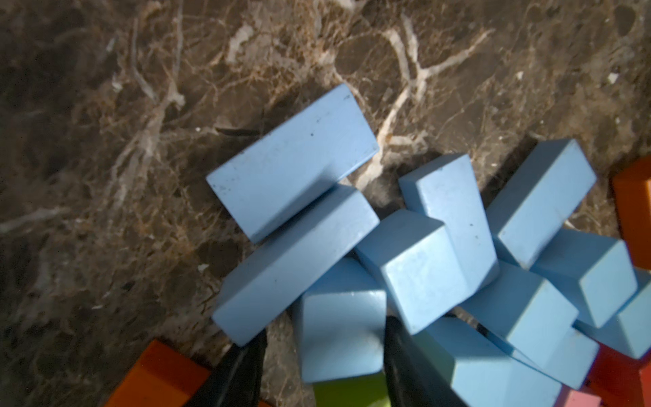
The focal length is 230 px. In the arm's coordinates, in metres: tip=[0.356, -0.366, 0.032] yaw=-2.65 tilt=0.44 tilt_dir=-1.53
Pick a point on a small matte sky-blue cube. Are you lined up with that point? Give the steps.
Small matte sky-blue cube: pixel (295, 257)
Spot straight below the gripper: (320, 326)
Offset right in the image ≈ -0.012 m
Offset up in the image ≈ 0.033 m
Image right, in the arm's axes = (cos(yaw), sin(yaw)) = (cos(-2.65), sin(-2.65)) = (-0.882, -0.472)
Image up, in the arm's axes = (-sin(yaw), cos(yaw)) = (0.472, -0.882)
Move = offset right · image right + offset up · image up = -0.012 · (-0.882, -0.472) + 0.033 · (0.472, -0.882) = (0.026, -0.023) m
Target = tip + move = (0.356, -0.366) + (0.026, -0.023) = (0.382, -0.389) m
Length of the move = √(0.026² + (-0.023)²) = 0.035 m
Lined up (within 0.02 m)? 0.035 ≥ 0.02, so no
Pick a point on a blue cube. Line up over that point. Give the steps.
Blue cube: pixel (270, 181)
Spot straight below the gripper: (320, 326)
Offset right in the image ≈ -0.019 m
Offset up in the image ≈ 0.057 m
Image right, in the arm's axes = (cos(yaw), sin(yaw)) = (cos(-2.65), sin(-2.65)) = (-0.882, -0.472)
Image up, in the arm's axes = (-sin(yaw), cos(yaw)) = (0.472, -0.882)
Move = offset right · image right + offset up · image up = -0.019 · (-0.882, -0.472) + 0.057 · (0.472, -0.882) = (0.044, -0.041) m
Target = tip + move = (0.356, -0.366) + (0.044, -0.041) = (0.400, -0.407) m
Length of the move = √(0.044² + (-0.041)²) = 0.060 m
Lined up to begin with (within 0.02 m)? 0.060 ≥ 0.02, so no
